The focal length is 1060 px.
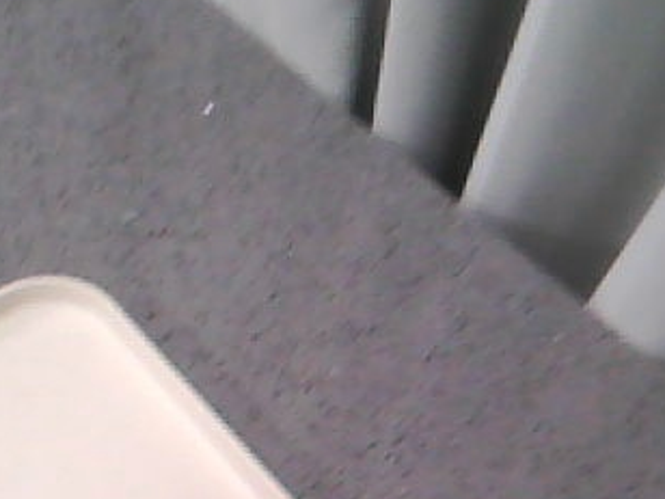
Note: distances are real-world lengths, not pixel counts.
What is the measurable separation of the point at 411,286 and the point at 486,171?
7.3cm

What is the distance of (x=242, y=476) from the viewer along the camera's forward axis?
418 millimetres

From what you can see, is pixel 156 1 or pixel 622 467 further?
pixel 156 1

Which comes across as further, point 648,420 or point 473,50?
point 473,50

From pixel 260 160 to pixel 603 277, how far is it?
0.177 m

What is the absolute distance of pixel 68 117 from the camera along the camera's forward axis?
0.534 meters

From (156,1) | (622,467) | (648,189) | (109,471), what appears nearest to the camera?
(109,471)

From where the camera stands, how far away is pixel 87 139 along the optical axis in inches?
20.73

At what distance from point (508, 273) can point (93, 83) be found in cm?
23.2

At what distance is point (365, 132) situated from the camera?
555mm

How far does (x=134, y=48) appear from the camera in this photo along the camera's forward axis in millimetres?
571

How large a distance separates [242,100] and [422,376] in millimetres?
183

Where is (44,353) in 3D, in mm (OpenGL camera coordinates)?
(-122, -44, -445)

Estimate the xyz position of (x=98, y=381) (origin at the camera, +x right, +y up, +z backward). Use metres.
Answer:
(-0.098, -0.055, -0.440)

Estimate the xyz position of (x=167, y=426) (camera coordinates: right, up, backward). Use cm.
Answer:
(-6.8, -7.3, -43.0)

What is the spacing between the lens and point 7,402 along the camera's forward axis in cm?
42.9

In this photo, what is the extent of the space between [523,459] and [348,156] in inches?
7.11

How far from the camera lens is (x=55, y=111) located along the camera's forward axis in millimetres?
535

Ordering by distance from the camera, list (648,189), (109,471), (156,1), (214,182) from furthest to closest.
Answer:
(156,1) → (214,182) → (648,189) → (109,471)

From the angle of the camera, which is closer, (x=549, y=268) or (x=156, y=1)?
(x=549, y=268)

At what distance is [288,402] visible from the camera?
44.7 centimetres

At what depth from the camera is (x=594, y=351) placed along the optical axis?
19.13 inches

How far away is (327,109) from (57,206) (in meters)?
0.151
